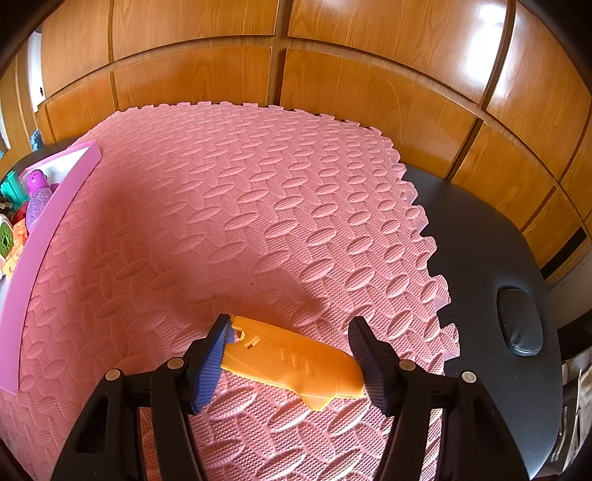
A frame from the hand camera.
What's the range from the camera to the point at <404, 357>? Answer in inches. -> 4.9 in
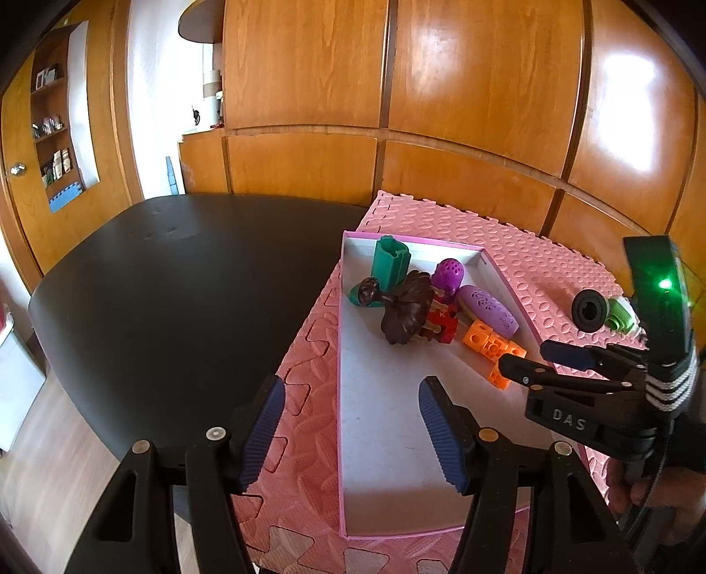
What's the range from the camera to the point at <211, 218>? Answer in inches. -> 18.9 in
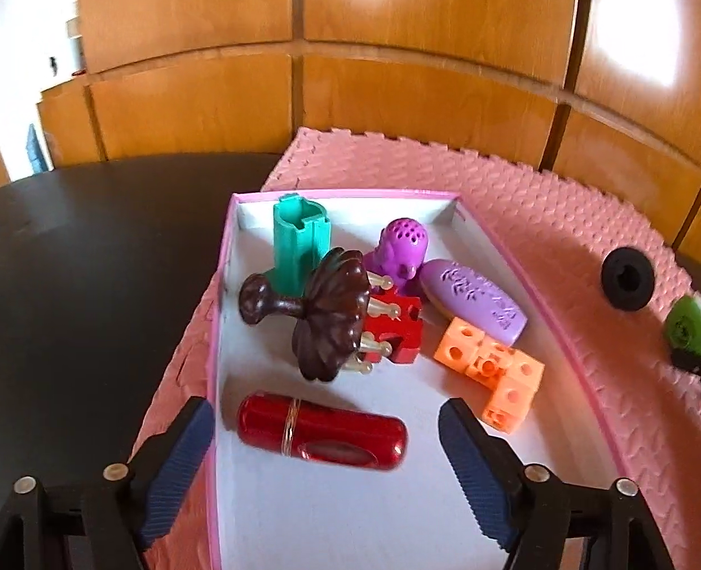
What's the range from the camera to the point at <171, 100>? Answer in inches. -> 17.0 in
